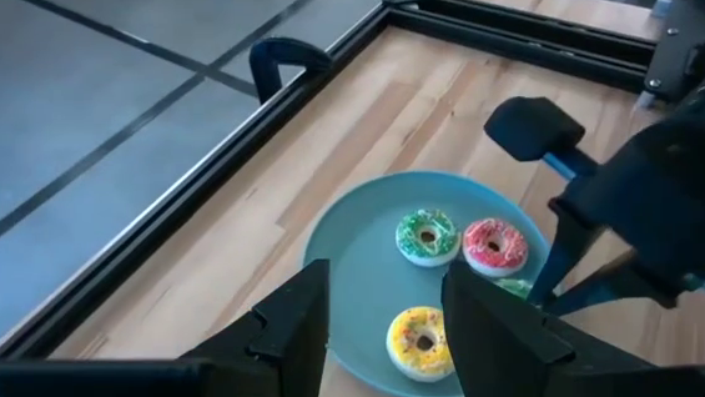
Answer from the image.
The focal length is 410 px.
Is the point at (602, 277) nearer the camera than the point at (676, 69), or is it the reverse? Reply in plain English. In the comparison between the point at (602, 277) and the point at (676, 69), the closer to the camera is the point at (602, 277).
i need the depth for the point at (199, 303)
Reply in plain English. The point at (199, 303) appears at a camera distance of 0.312 m.
How do the point at (130, 292) and the point at (585, 40) compare, which is closer to the camera? Reply in plain English. In the depth comparison of the point at (130, 292) and the point at (585, 40), the closer one is the point at (130, 292).
distance camera the point at (252, 212)
Reply in plain English. From where the picture was taken, the point at (252, 212) is about 0.365 m away.
distance from the point at (602, 277) to the point at (85, 199)? Reply in plain English. A string stretched from the point at (602, 277) to the point at (85, 199) would measure 1.936 m.
Roughly how far is the point at (252, 212) from the point at (199, 303) in the actual scene? Reply in plain English. The Euclidean distance from the point at (252, 212) to the point at (199, 303) measures 0.092 m.
